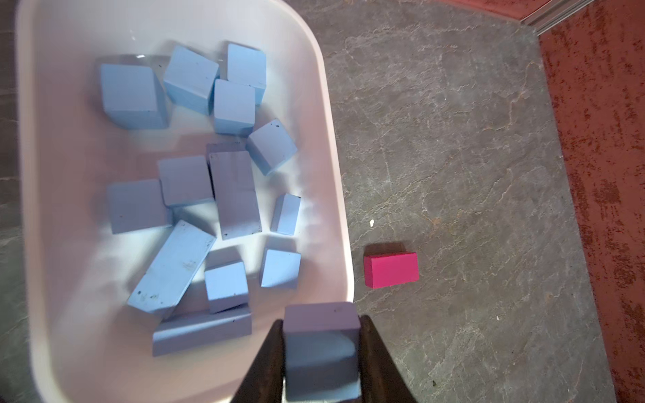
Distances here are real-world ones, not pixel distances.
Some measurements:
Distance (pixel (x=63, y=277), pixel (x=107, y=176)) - 74 mm
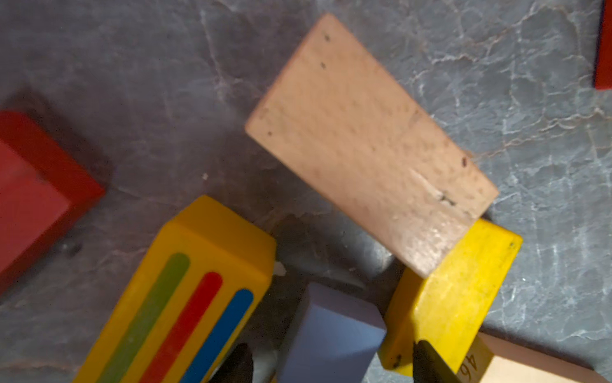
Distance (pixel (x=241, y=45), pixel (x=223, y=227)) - 51 mm
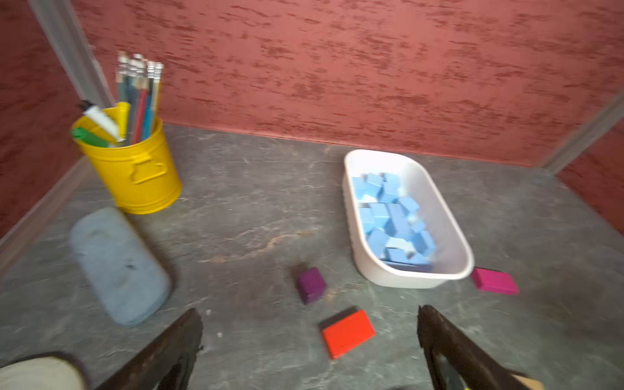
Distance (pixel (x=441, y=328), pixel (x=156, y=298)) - 277 mm
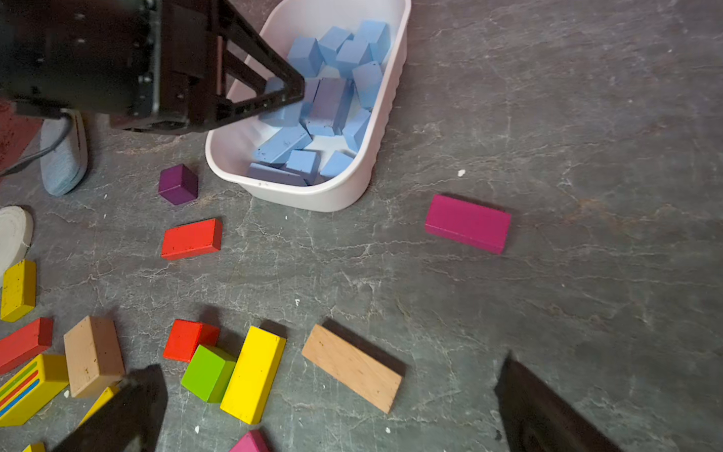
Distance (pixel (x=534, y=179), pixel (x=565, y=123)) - 61 mm
